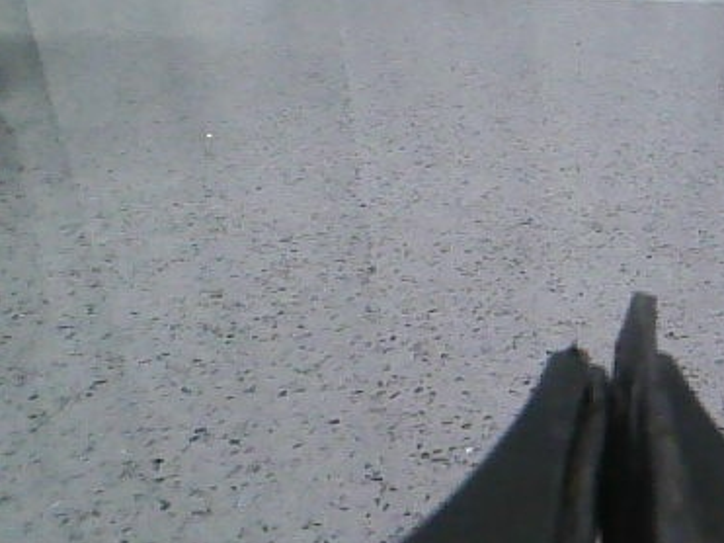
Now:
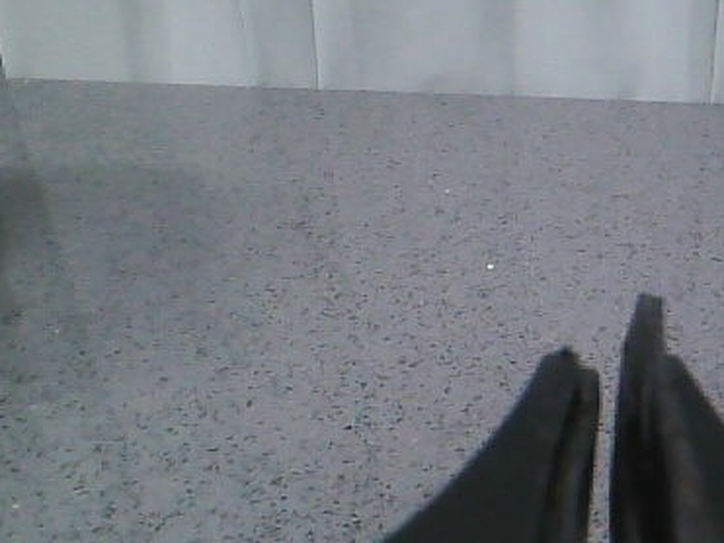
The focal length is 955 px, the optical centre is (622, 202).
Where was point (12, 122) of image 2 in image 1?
[24, 7]
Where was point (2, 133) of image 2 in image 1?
[13, 13]
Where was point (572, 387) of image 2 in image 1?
on the gripper
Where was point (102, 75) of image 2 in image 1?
out of view
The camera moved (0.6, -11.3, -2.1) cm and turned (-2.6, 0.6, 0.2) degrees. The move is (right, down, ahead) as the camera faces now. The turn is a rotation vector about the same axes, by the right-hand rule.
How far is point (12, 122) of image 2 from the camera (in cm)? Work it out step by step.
Match in image 1: (24, 7)
Lens distortion: small
With the camera's turn undone = (24, 7) rotated by (2.6, -0.6, -0.2) degrees = (3, -38)
Parallax in y = -38 - 122 = -160 px
Pixels from centre = -38 - 202 = -240 px
Depth = (focal length · move down - pixels from centre · move ahead) / parallax = (955 · (-11.3) - (-240) · (-2.1)) / (-160) = (-10791.5 - 504) / (-160) = -11295.5 / (-160) = 70.6 cm
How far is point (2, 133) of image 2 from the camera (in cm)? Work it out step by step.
Match in image 1: (13, 13)
Lens distortion: too large to triangulate
Estimated depth ≈ 68.8 cm
